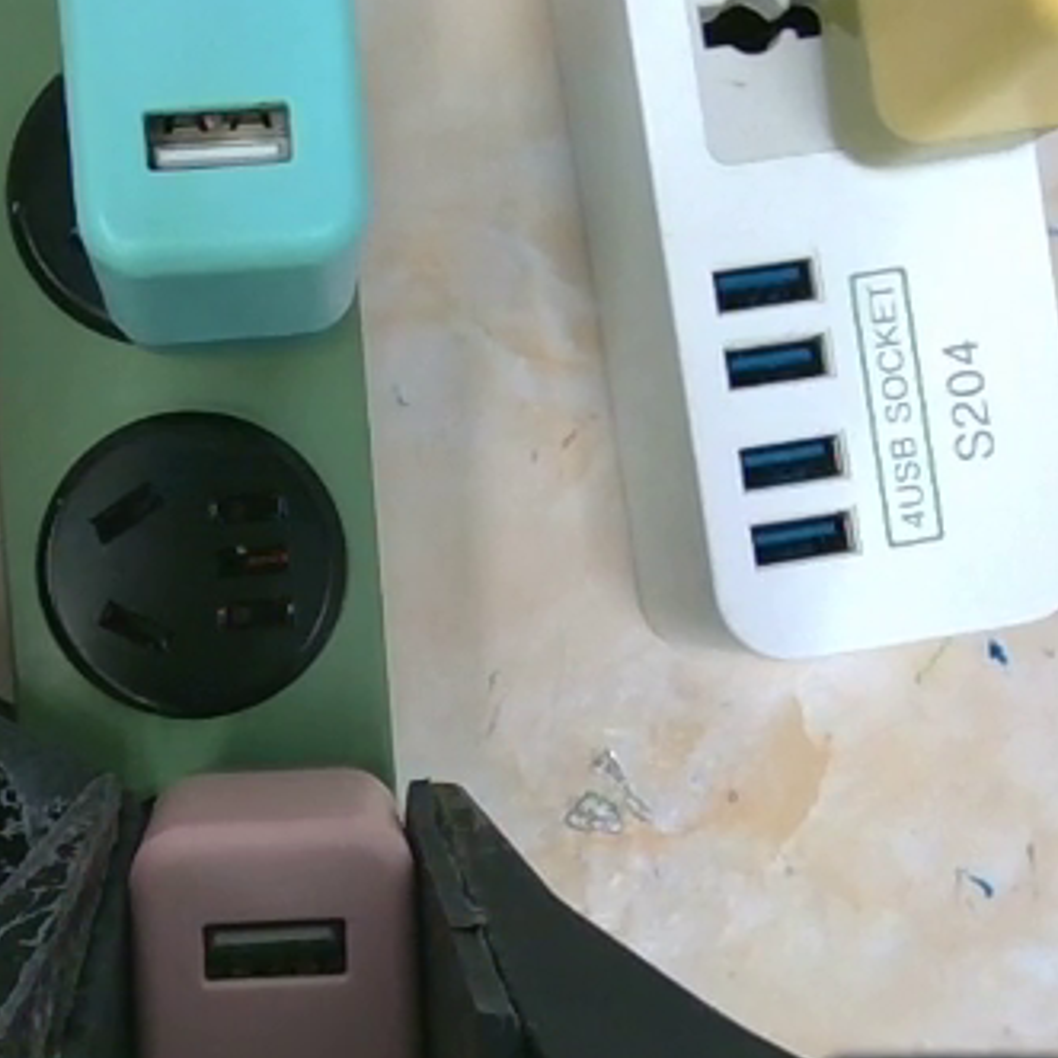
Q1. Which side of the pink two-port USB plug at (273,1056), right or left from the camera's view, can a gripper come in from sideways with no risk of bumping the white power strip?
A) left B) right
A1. A) left

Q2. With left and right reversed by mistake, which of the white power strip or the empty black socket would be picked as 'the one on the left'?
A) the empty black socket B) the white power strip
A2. B) the white power strip

